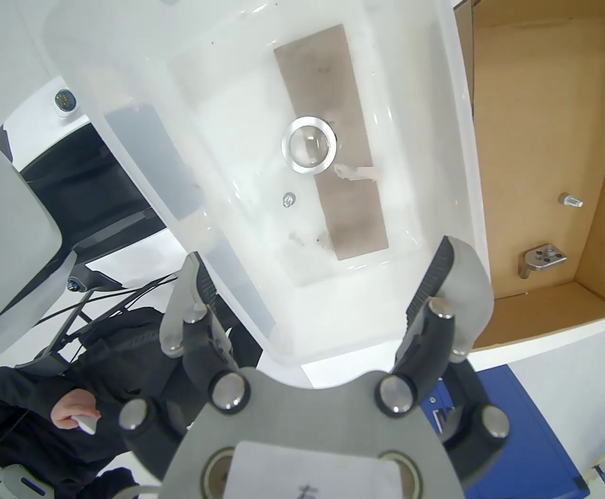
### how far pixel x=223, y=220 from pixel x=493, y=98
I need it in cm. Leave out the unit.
28

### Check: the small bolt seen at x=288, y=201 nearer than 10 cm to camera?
no

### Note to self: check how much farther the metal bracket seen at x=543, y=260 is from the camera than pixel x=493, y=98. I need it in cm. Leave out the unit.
6

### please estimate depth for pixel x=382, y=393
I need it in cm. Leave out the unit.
6

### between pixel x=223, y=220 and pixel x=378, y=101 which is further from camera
pixel x=223, y=220

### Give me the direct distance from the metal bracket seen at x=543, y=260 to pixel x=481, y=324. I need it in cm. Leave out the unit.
27

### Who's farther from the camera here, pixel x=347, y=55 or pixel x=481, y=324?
pixel x=347, y=55

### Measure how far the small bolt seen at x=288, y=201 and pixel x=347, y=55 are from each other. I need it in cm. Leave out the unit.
14

